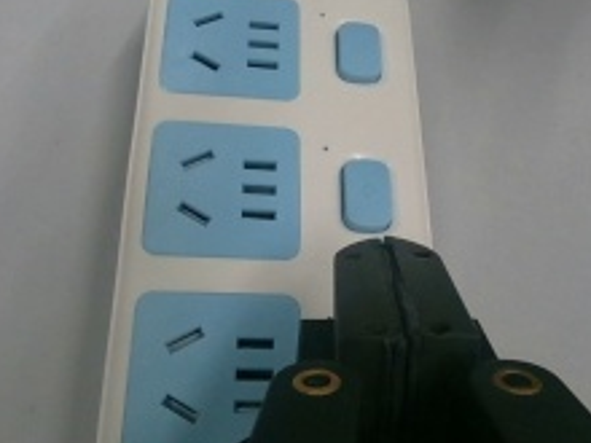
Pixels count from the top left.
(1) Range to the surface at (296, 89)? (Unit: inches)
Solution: 6 inches.
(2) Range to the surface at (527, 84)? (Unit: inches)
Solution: 8 inches.
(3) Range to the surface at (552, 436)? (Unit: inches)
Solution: 2 inches.
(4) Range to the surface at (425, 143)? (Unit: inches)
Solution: 7 inches.
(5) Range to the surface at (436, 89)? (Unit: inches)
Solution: 8 inches.
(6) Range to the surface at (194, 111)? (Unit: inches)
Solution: 6 inches.
